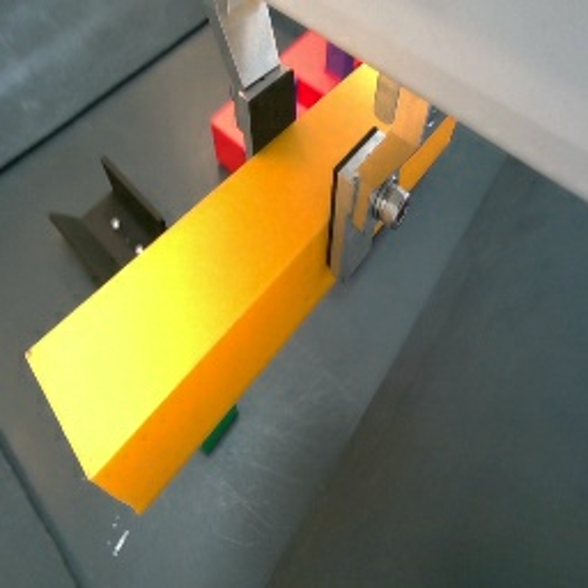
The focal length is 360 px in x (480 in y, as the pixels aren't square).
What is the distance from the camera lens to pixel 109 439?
3.83 inches

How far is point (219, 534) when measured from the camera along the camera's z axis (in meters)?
0.325

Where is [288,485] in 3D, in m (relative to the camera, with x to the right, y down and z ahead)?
(0.001, 0.138, 0.342)

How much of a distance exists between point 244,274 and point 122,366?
0.144 ft

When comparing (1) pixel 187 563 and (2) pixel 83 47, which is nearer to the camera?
(1) pixel 187 563

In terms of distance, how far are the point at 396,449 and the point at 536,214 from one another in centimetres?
25.4

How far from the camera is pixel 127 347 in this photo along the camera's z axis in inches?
4.30

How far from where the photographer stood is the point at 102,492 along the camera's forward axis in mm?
338

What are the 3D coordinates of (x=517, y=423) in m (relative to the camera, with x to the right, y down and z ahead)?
(0.161, 0.068, 0.248)

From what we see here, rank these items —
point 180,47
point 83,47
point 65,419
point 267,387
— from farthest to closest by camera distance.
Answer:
point 180,47, point 83,47, point 267,387, point 65,419

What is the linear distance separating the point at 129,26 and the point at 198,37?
0.117 meters

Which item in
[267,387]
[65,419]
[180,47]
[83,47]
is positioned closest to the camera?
[65,419]

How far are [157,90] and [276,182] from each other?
53.3 cm

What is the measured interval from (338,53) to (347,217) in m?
0.430

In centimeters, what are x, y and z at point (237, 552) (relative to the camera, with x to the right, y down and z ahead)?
(-4.5, 17.4, 31.9)

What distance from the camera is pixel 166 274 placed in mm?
122

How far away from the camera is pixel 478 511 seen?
0.227 meters

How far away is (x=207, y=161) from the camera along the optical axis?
0.517 metres

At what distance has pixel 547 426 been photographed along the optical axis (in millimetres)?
234

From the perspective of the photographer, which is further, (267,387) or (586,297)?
(267,387)

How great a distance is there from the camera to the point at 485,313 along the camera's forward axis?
33.8 centimetres

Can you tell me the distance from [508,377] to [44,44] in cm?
67.3

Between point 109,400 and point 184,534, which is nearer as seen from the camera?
point 109,400
